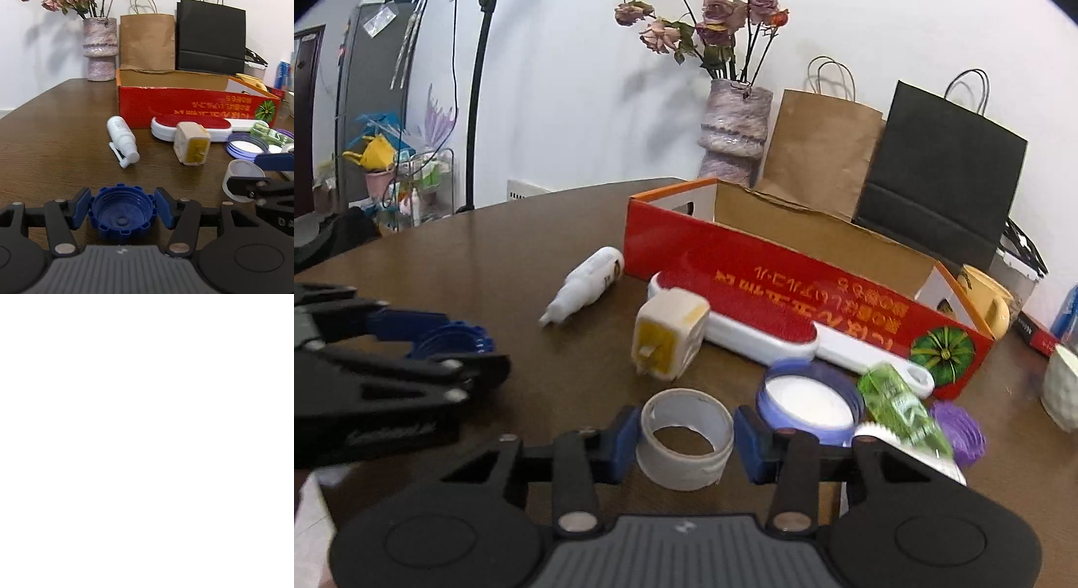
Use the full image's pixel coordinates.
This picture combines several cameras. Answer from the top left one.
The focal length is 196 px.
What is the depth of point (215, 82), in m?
0.495
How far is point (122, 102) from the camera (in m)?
0.292
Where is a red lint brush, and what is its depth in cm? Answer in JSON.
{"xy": [166, 121], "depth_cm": 27.5}
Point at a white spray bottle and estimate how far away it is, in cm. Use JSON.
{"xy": [122, 142], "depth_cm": 23.5}
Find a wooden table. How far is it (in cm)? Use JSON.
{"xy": [24, 157], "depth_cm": 24.4}
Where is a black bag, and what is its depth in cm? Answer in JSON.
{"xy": [210, 39], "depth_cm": 55.5}
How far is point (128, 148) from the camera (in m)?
0.225
